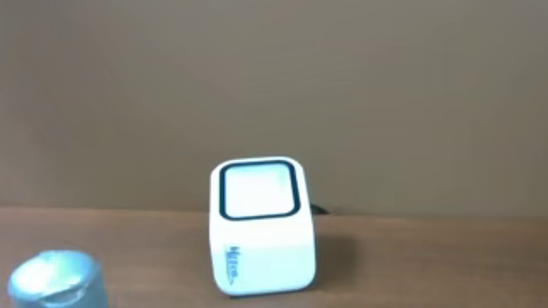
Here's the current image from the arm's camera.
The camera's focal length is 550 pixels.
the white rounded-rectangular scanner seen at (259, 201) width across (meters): 0.09
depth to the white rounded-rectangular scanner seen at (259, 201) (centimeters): 50
